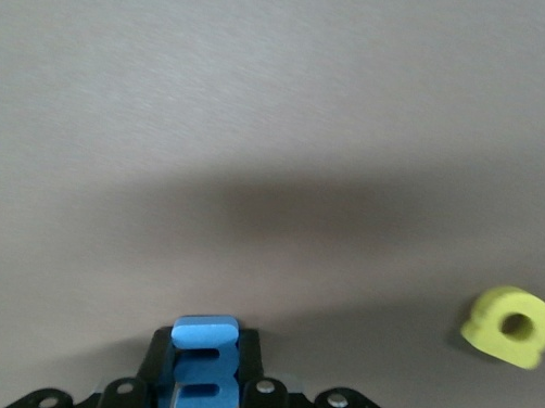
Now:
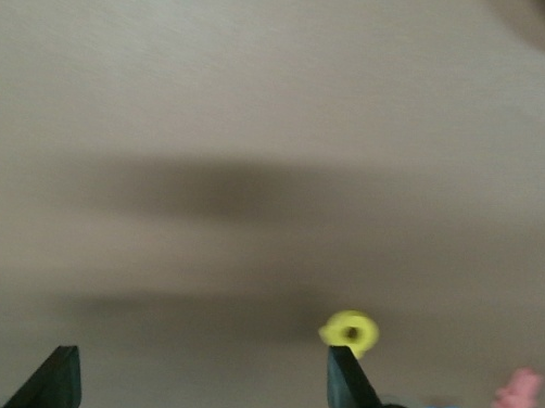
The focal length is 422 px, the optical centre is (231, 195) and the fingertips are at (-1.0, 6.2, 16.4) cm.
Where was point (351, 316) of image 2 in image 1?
[503, 297]
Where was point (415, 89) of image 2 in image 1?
out of view
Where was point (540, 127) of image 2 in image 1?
out of view
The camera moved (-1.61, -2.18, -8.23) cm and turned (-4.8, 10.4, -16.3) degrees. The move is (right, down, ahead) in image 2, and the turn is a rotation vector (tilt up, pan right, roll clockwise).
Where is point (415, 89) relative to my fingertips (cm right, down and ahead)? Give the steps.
In image 1: out of view, so can't triangulate
Depth by eye ≈ 22.0 cm
Right of the camera = (x - centre x) · depth / focal length = (415 - 231) · 22.0 / 422 = 9.6 cm
Down from the camera = (y - centre y) · depth / focal length = (89 - 195) · 22.0 / 422 = -5.5 cm
From the fingertips = (right, down, depth) - fingertips = (9.6, -5.5, 22.0) - (-1.0, 6.2, 16.4) = (10.6, -11.7, 5.6) cm
Would the fingertips close on that exact spot? no
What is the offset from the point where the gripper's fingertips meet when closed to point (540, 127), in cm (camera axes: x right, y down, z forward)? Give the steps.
In image 1: out of view, so can't triangulate
Depth by eye ≈ 22.9 cm
Right of the camera ≈ 17.0 cm
Down from the camera ≈ -3.8 cm
From the fingertips = (right, down, depth) - fingertips = (17.0, -3.8, 22.9) - (-1.0, 6.2, 16.4) = (18.0, -10.0, 6.5) cm
Would the fingertips close on that exact spot? no
